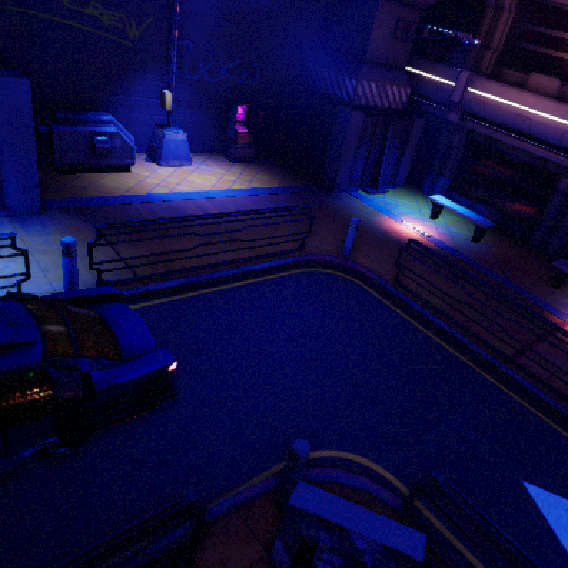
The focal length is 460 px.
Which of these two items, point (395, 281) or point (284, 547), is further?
point (395, 281)

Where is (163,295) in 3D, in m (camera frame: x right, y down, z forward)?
(-2.26, 0.23, 9.38)

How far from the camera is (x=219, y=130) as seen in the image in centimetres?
1670

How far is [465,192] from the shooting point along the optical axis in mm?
17383

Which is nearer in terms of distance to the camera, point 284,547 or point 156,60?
point 284,547

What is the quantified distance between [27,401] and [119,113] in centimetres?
1163

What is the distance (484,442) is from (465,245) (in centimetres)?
838

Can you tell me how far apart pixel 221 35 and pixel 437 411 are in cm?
1327

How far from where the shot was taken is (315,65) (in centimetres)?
1623

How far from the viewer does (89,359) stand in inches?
217

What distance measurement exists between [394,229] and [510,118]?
18.0 ft

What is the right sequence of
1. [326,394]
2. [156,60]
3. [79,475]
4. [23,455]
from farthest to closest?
1. [156,60]
2. [326,394]
3. [79,475]
4. [23,455]

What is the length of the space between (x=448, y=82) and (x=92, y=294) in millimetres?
14513

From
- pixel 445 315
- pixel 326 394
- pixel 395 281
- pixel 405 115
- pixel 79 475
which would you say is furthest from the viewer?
pixel 405 115

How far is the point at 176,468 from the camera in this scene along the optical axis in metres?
6.15

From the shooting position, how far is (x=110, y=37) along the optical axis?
13.4 metres

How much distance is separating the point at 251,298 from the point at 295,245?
8.68ft

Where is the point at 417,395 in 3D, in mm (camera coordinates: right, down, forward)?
(2436, 2023, 8001)

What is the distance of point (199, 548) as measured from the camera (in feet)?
16.8

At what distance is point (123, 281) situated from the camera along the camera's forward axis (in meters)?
9.12

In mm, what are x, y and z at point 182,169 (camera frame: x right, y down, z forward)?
(-3057, -3583, 15011)

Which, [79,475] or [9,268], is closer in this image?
[79,475]

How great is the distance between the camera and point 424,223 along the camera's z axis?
596 inches
